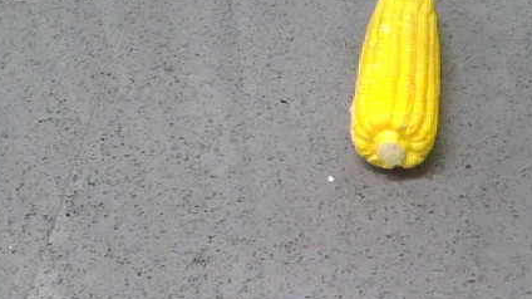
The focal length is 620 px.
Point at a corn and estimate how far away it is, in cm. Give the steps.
Position in the image: (395, 106)
Edge pixels: (359, 68), (440, 72)
Size in the image = sqrt((440 - 359)**2 + (72 - 68)**2) = 81 px
Actual size ~ 4.8 cm
Distance = focal length * actual size / size in the image = 620 * 4.8 / 81 = 36.7 cm
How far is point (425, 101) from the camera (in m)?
0.351
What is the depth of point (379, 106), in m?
0.342
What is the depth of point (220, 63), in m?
0.434
